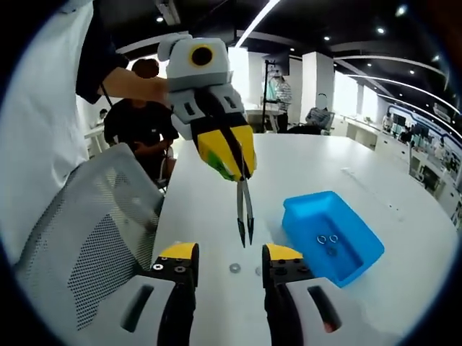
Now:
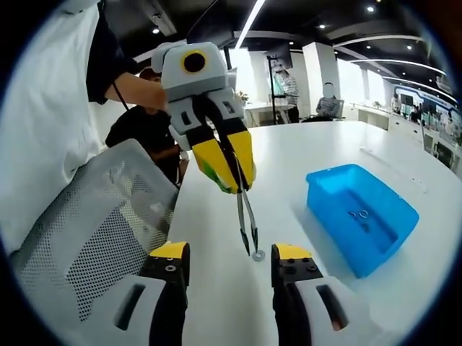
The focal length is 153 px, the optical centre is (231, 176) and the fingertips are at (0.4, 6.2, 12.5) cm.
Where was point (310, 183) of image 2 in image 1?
[286, 208]
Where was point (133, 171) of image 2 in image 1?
[121, 174]
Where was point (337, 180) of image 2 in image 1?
[312, 206]
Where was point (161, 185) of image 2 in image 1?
[146, 189]
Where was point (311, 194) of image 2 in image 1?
[286, 217]
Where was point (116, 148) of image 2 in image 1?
[106, 152]
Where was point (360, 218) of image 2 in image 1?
[329, 242]
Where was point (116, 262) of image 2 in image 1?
[109, 267]
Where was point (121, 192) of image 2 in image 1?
[111, 197]
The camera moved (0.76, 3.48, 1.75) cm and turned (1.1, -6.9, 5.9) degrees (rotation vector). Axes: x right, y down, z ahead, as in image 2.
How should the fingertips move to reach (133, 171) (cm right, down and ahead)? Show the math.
Match in image 1: (121, 174)
Lens distortion: too large to triangulate
Depth ≈ 24.6 cm
Right of the camera ≈ -18.7 cm
Down from the camera ≈ -1.0 cm
From the fingertips = (right, down, depth) − fingertips = (-18.7, -1.0, 24.6) − (0.4, 6.2, 12.5) = (-19.1, -7.2, 12.1) cm
If I closed now, would that point be between the fingertips? no
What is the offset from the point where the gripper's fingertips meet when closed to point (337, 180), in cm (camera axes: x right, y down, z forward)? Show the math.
Match in image 1: (312, 206)
Lens distortion: too large to triangulate
Depth ≈ 21.6 cm
Right of the camera ≈ 18.0 cm
Down from the camera ≈ 0.7 cm
From the fingertips = (right, down, depth) − fingertips = (18.0, 0.7, 21.6) − (0.4, 6.2, 12.5) = (17.6, -5.5, 9.1) cm
If I closed now, would that point be between the fingertips? no
